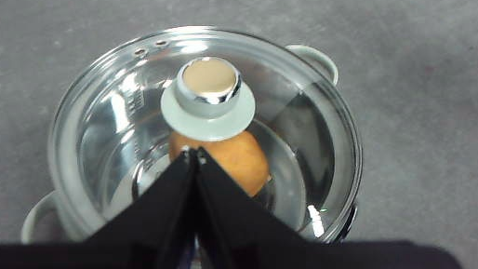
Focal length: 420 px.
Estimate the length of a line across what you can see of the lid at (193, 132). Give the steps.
Physical size ≈ 24.0 cm
Edges: (51, 130), (357, 135)
Size in the image = √((357 − 51)² + (135 − 130)²) = 306 px
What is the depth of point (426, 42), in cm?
61.2
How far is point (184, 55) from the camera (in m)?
0.406
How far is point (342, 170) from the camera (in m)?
0.320
